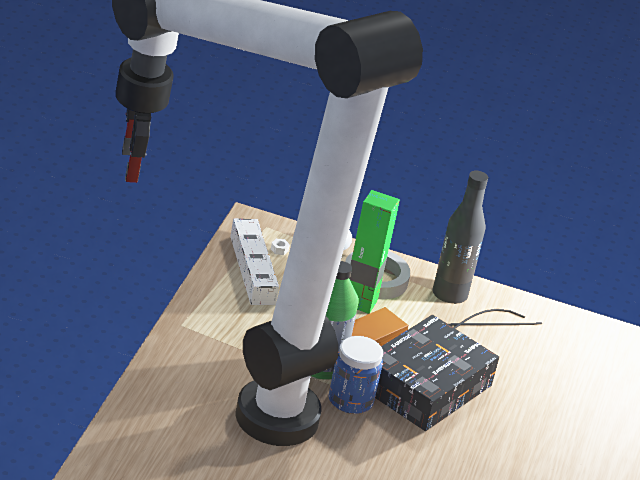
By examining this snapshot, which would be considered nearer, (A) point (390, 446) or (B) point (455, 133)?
(A) point (390, 446)

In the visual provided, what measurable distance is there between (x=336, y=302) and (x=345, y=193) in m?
0.35

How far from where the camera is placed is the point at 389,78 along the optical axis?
2514 millimetres

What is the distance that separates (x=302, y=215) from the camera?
2.68 metres

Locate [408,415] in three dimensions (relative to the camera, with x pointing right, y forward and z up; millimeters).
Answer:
(132, 2966, -262)

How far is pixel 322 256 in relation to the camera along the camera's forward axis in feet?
8.85

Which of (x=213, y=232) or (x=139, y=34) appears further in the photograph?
(x=213, y=232)

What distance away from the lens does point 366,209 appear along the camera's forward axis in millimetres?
3072

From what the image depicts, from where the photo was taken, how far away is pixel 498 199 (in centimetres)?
500.3

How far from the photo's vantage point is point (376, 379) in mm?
2936

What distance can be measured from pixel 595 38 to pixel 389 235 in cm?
283.1

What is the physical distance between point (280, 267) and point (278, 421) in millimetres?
428

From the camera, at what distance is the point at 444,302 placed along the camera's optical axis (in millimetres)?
3230

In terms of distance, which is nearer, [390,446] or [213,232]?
[390,446]

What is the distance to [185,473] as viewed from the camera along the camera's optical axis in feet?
9.18

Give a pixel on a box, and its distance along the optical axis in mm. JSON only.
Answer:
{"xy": [433, 372], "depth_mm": 2978}

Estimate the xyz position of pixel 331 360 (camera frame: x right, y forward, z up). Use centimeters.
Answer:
(1.6, 284.4, -17.2)

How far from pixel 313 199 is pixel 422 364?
44.8 cm
